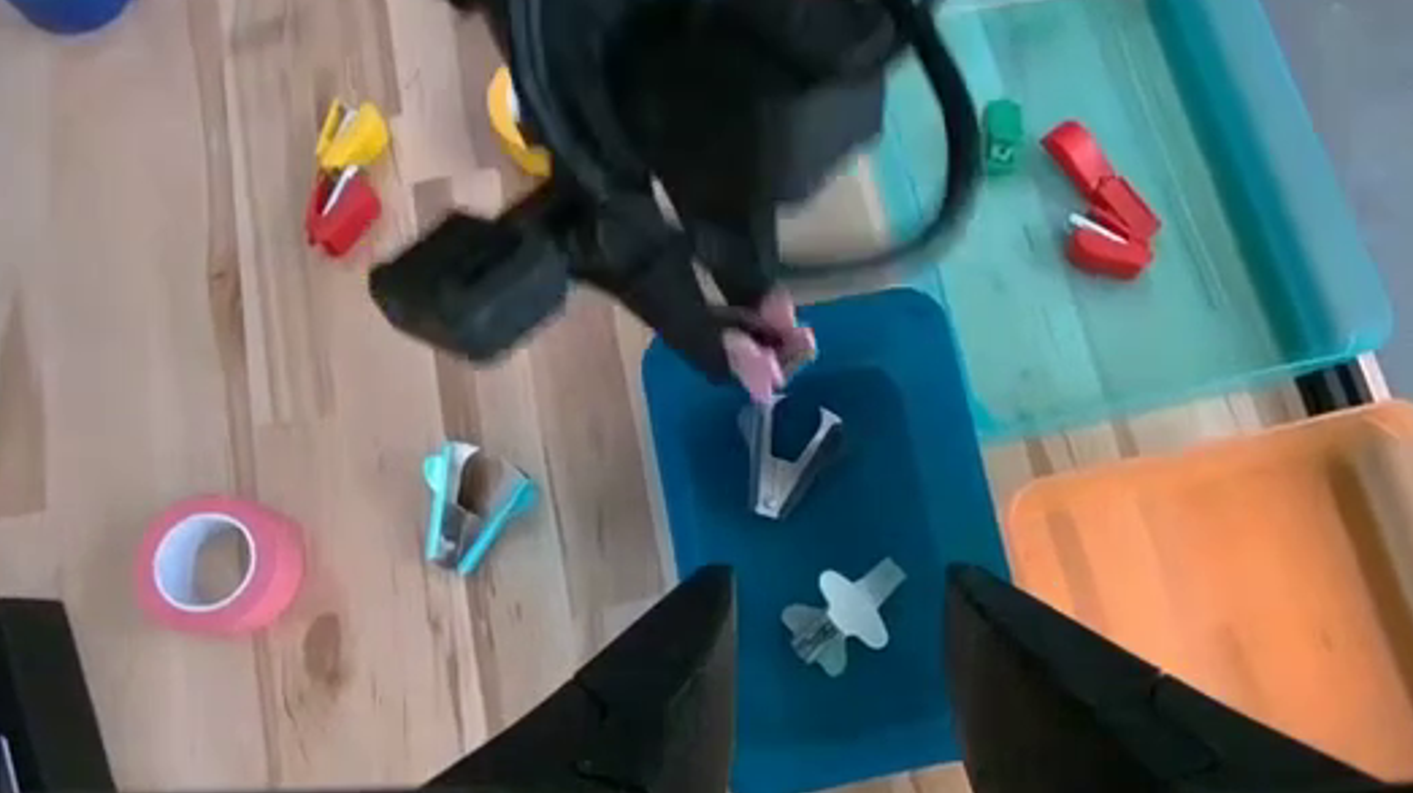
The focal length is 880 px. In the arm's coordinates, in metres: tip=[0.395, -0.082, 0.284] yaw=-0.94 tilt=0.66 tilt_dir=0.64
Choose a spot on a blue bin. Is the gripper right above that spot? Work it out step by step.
Blue bin: at (897, 504)
Going straight down, the gripper lands at: (797, 687)
Offset right in the picture ≈ 0.047 m
Offset up in the picture ≈ 0.082 m
Picture right, in the arm's axes = (cos(yaw), sin(yaw)) = (cos(-0.94), sin(-0.94)) = (0.590, -0.808)
Picture up, in the arm's axes = (-sin(yaw), cos(yaw)) = (0.808, 0.590)
Move = offset right × picture right + offset up × picture up = 0.047 × (0.590, -0.808) + 0.082 × (0.808, 0.590) = (0.094, 0.010) m
New position = tip + move = (0.395, -0.082) + (0.094, 0.010) = (0.489, -0.072) m
Length of the move = √(0.094² + 0.010²) = 0.095 m
Lined up (within 0.02 m)? 0.095 ≥ 0.02, so no
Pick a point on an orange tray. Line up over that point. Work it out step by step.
Orange tray: at (1276, 556)
Going straight down, the gripper lands at: (797, 687)
Offset right in the picture ≈ 0.223 m
Offset up in the picture ≈ 0.058 m
Picture right, in the arm's axes = (cos(yaw), sin(yaw)) = (cos(-0.94), sin(-0.94)) = (0.590, -0.808)
Picture up, in the arm's axes = (-sin(yaw), cos(yaw)) = (0.808, 0.590)
Move = offset right × picture right + offset up × picture up = 0.223 × (0.590, -0.808) + 0.058 × (0.808, 0.590) = (0.178, -0.146) m
New position = tip + move = (0.395, -0.082) + (0.178, -0.146) = (0.573, -0.228) m
Length of the move = √(0.178² + (-0.146)²) = 0.230 m
Lined up already (within 0.02 m)? 0.230 ≥ 0.02, so no
